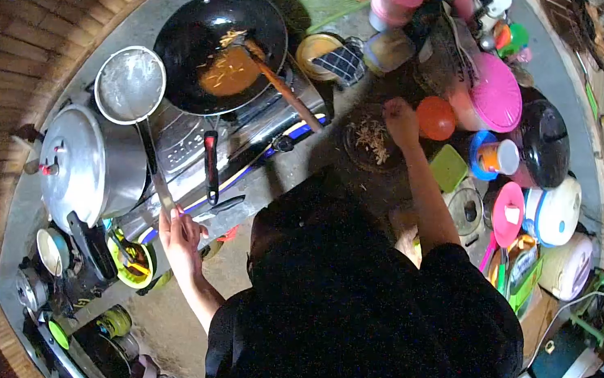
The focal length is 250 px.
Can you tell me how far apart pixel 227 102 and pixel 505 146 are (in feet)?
2.307

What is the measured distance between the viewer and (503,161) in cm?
48.0

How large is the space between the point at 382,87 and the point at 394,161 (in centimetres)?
21.4

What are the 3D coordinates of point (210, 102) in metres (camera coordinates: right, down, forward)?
(-0.219, -0.211, 0.550)

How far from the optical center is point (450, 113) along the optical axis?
1.949 feet

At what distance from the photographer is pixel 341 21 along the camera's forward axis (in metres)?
0.642

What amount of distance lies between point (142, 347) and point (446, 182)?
2.262 m

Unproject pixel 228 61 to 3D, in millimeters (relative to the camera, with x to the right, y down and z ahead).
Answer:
(-174, -310, 533)

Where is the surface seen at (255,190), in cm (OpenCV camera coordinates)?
(-13.3, 0.5, 70.7)

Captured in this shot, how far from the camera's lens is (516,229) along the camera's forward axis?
0.596 metres

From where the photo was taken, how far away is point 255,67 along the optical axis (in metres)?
0.540

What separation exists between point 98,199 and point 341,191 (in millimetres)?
612

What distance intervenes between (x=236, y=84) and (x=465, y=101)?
632mm

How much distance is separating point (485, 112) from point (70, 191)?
3.209 feet

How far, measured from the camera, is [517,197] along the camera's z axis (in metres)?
0.578

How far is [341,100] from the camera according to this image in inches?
26.58

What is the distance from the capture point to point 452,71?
21.90 inches

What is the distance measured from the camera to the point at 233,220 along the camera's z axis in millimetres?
724
